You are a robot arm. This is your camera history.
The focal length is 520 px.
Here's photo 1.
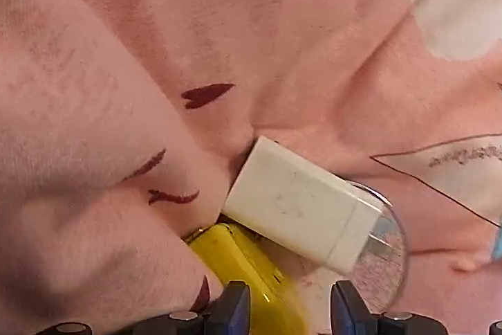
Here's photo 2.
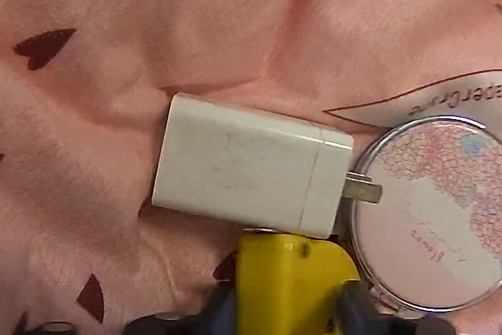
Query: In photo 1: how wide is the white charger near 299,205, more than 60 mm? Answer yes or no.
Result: No
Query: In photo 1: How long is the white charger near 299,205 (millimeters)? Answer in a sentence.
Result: It comes to about 56 mm.
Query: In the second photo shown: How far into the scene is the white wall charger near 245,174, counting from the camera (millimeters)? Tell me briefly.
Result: Roughly 149 mm.
